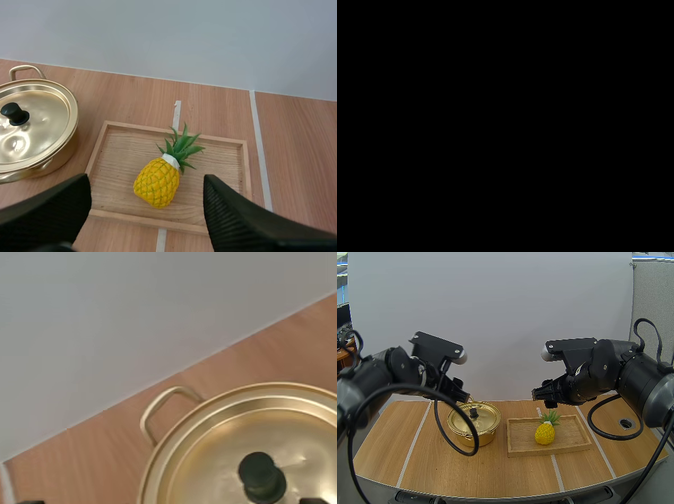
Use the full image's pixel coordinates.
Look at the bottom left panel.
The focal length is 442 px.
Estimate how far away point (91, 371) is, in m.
0.414
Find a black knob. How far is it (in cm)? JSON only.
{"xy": [262, 476], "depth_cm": 25.5}
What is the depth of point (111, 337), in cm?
39.6
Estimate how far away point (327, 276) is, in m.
0.449
